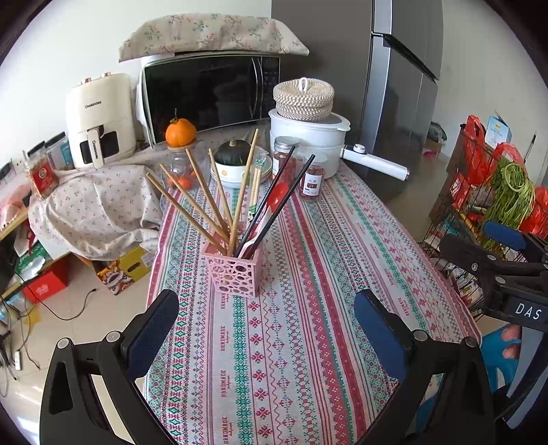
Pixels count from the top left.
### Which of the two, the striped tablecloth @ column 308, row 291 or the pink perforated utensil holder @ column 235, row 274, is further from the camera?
The striped tablecloth

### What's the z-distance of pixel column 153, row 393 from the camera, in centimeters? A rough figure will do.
About 19 centimeters

